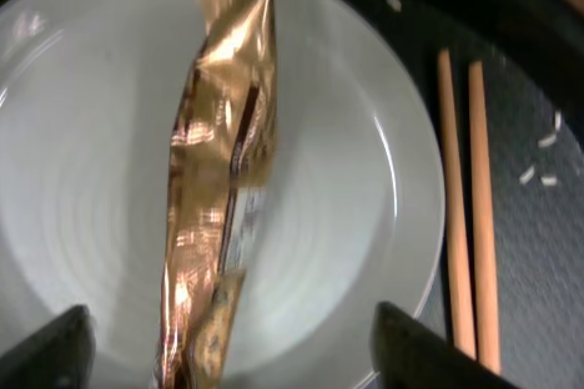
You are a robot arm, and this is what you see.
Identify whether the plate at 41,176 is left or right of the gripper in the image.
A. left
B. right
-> A
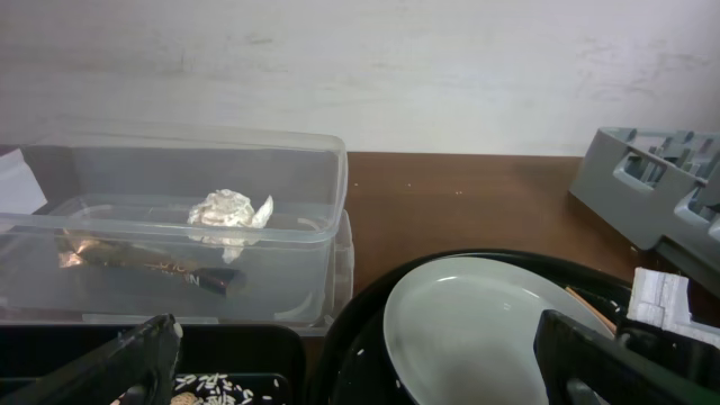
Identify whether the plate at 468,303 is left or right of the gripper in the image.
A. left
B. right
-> B
